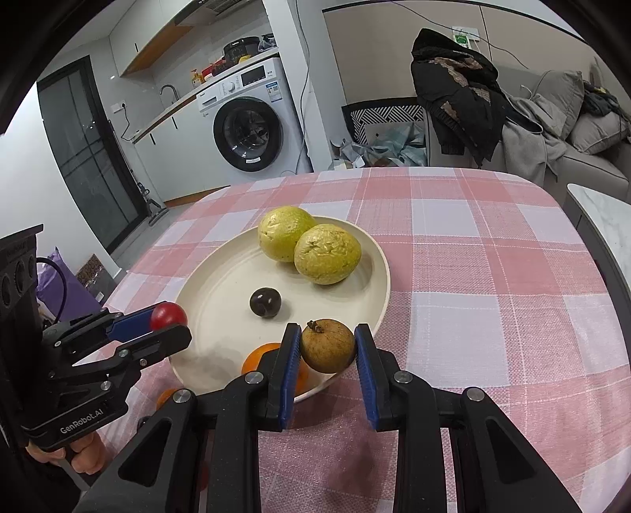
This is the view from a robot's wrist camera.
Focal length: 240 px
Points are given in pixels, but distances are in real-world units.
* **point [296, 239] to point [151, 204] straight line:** 264.5 cm
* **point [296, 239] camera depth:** 20.5 cm
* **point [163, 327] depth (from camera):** 13.6 cm
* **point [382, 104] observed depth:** 133.8 cm
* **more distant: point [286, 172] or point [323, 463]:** Point [286, 172]
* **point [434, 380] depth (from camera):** 13.0 cm
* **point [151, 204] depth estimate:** 198.9 cm
